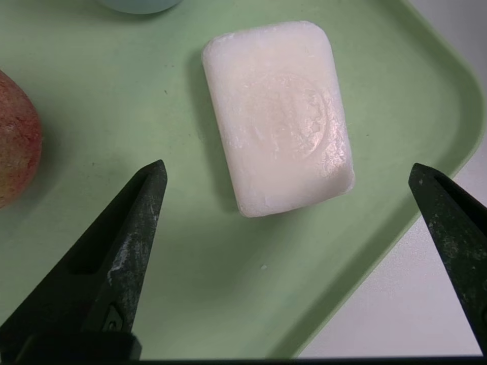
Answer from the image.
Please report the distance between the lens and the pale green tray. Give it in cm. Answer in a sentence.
From where the picture was taken, the pale green tray is about 17.0 cm away.
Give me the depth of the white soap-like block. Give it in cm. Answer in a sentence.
The image puts the white soap-like block at a depth of 15.0 cm.
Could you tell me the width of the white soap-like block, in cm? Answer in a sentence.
A gripper closing on the white soap-like block needs an opening of about 5.9 cm.
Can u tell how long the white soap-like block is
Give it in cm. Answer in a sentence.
The longest side of the white soap-like block is approximately 8.4 cm.
